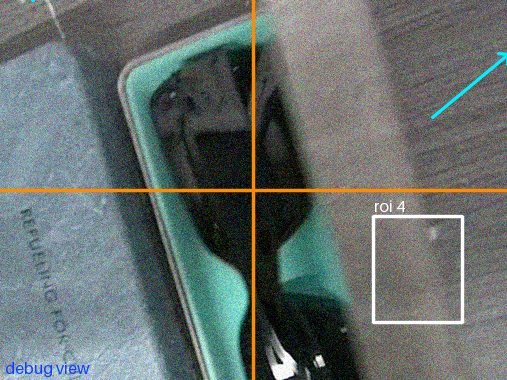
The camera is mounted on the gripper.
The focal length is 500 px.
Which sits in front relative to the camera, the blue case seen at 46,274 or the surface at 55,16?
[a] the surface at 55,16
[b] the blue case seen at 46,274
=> b
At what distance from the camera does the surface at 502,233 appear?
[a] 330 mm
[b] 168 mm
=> b
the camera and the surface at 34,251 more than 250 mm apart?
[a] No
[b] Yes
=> a
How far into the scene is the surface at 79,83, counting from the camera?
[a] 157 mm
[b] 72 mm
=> a
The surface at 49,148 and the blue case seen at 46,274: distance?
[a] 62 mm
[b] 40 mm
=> b
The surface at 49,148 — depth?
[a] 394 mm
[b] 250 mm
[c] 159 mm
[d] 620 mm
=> c
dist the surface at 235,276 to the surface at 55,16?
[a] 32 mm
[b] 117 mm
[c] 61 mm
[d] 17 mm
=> b
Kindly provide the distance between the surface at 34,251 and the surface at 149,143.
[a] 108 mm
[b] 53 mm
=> b
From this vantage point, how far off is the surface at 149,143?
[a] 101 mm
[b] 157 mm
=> b
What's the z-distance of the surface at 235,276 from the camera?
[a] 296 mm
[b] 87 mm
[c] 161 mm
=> c
